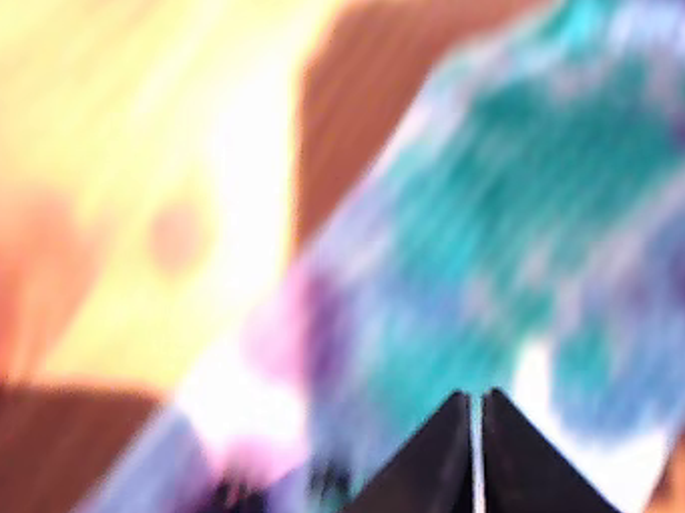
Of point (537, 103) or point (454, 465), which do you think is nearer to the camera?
point (454, 465)

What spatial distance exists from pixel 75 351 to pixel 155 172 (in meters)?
0.032

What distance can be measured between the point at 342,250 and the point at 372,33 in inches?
1.67

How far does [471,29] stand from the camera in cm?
17.0

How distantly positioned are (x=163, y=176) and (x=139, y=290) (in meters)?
0.020

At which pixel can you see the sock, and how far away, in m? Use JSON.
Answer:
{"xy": [593, 210], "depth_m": 0.149}

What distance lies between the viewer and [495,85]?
0.506 ft

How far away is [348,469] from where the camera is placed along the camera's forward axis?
14.4 cm

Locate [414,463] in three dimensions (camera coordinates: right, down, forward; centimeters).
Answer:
(0.8, 2.4, 10.6)

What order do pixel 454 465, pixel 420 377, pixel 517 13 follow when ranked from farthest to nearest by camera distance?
pixel 517 13
pixel 420 377
pixel 454 465

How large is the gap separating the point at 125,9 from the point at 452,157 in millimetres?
62

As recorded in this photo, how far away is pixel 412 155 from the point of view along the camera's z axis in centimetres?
15.5

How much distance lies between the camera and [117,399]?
156 millimetres

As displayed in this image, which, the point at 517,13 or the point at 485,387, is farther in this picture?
the point at 517,13

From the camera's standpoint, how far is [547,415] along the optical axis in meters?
0.151

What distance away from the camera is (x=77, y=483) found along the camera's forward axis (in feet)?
0.505

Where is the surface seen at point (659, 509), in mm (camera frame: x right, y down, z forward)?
(60, 48, 168)

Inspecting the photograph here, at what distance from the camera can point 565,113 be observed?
15.1cm
